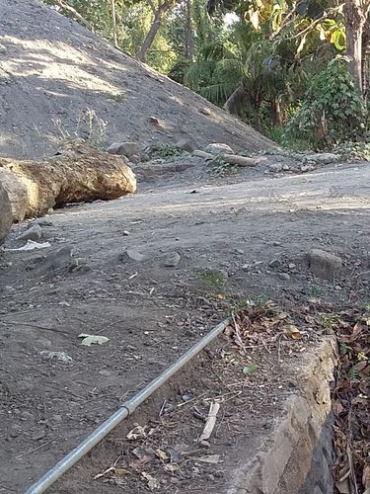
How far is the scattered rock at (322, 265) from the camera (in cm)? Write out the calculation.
Edge pixels: (308, 263), (342, 263)
Physical size ≈ 20.6 cm
Size in the image = 342 − 308 = 34 px
Focal length ≈ 640 px
Depth = focal length × physical size ÷ size in the image = 640 × 20.6 ÷ 34 = 387.8 cm
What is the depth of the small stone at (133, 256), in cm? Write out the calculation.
Edge pixels: (119, 255), (145, 255)
Physical size ≈ 16.0 cm
Size in the image = 145 − 119 = 26 px
Depth = focal length × physical size ÷ size in the image = 640 × 16.0 ÷ 26 = 393.8 cm
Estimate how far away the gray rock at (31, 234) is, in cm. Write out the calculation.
Edge pixels: (17, 237), (41, 238)
Physical size ≈ 19.7 cm
Size in the image = √((41 − 17)² + (238 − 237)²) = 24 px
Depth = focal length × physical size ÷ size in the image = 640 × 19.7 ÷ 24 = 525.3 cm
